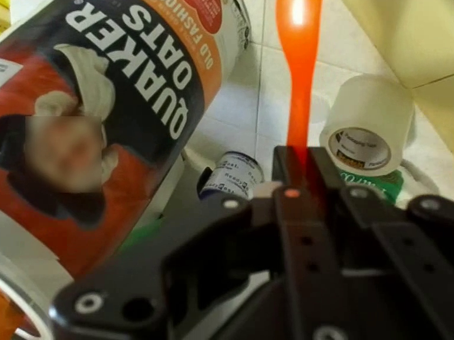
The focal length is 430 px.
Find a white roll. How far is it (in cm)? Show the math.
Position in the image: (367, 121)
Edges: (354, 173), (379, 77)
Apparent span = √((379 − 354)² + (173 − 77)²) = 99 px
Real span ≈ 7.3 cm
Depth = focal length × real span / apparent span = 430 × 7.3 / 99 = 31.7 cm
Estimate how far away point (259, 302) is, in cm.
8.8
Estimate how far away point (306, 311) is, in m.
0.074
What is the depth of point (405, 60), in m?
0.290
